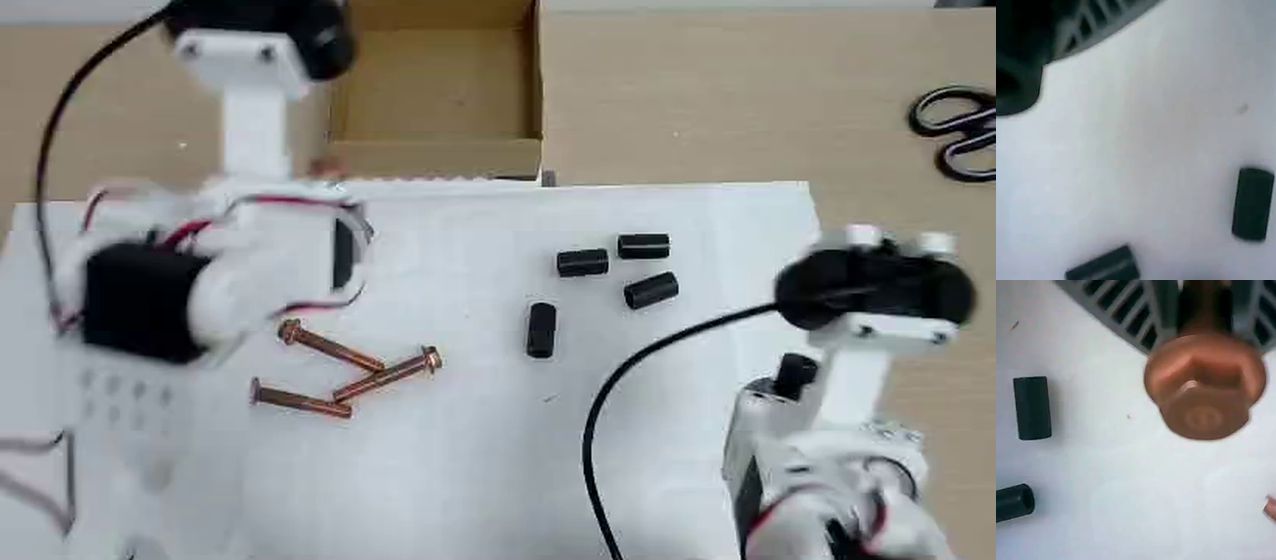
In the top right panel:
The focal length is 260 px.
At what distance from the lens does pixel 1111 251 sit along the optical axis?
0.252m

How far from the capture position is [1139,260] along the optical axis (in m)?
0.251

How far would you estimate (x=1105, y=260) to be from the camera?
9.82 inches

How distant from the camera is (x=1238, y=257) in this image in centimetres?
25.1

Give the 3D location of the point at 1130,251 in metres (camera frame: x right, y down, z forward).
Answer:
(-0.005, 0.107, 0.252)

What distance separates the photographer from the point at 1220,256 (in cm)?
25.1

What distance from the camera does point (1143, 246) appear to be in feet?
0.833

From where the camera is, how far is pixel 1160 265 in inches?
9.84

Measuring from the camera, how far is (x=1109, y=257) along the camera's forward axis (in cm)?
25.0

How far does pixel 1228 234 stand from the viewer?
255mm
